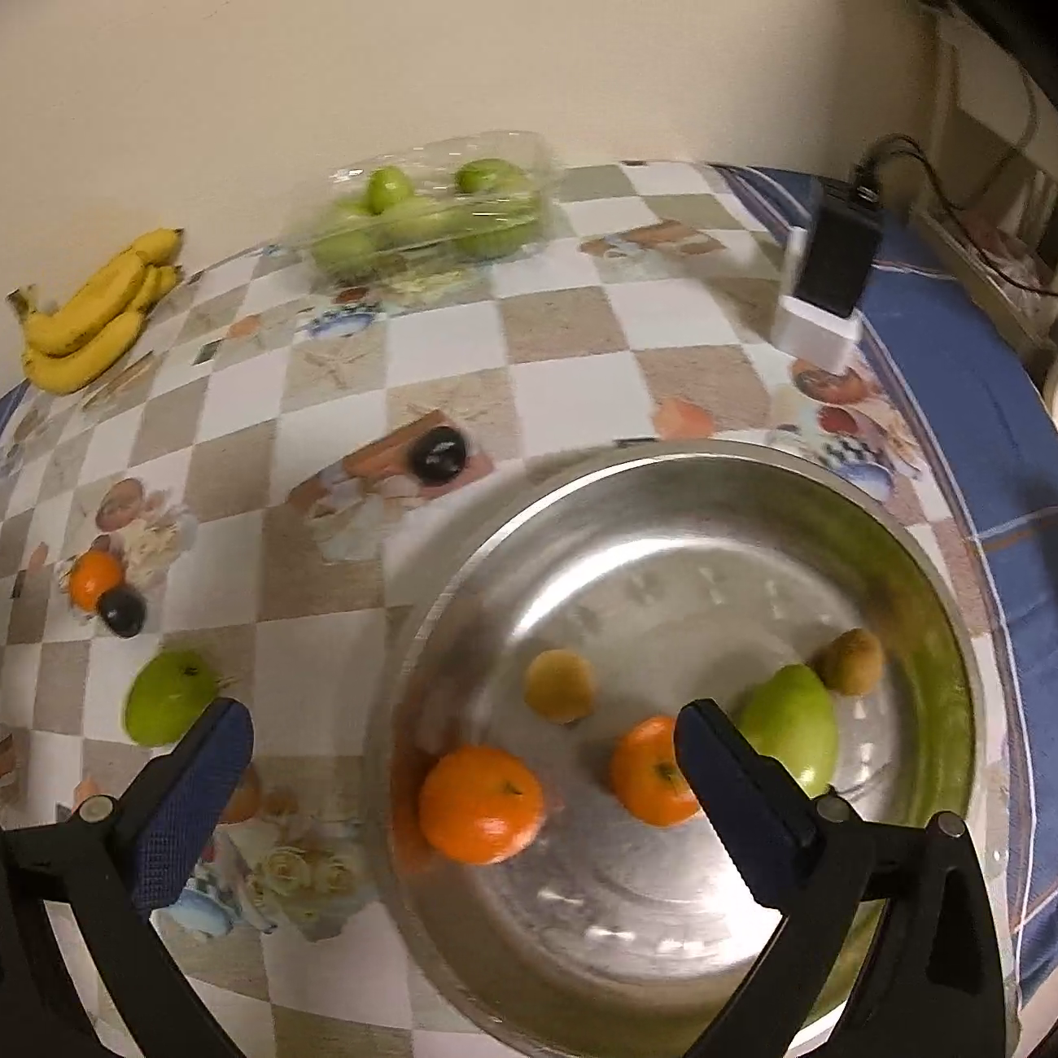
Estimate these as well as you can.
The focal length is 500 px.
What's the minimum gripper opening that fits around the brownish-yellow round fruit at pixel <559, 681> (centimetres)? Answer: 2.4cm
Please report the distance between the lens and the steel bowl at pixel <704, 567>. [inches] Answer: 7.2in
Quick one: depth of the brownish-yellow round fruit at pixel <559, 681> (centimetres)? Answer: 16.3cm
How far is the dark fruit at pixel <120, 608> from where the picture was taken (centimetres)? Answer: 22.0cm
